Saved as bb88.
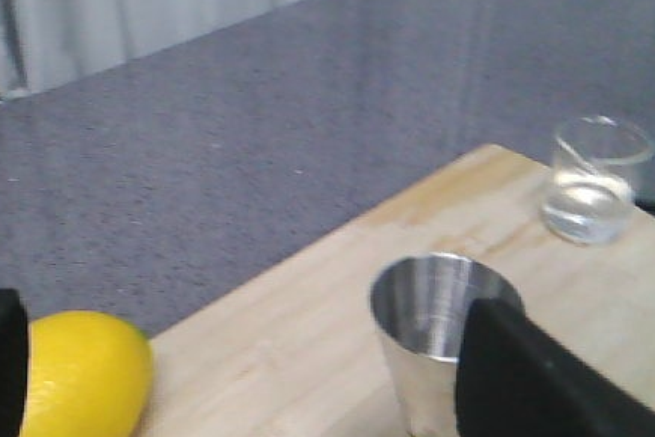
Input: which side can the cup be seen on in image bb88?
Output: right
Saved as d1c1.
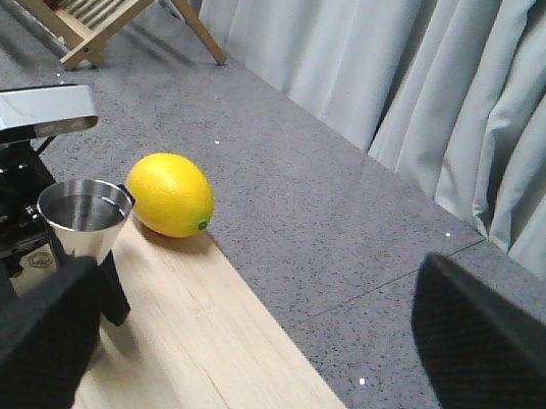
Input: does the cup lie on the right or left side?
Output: left
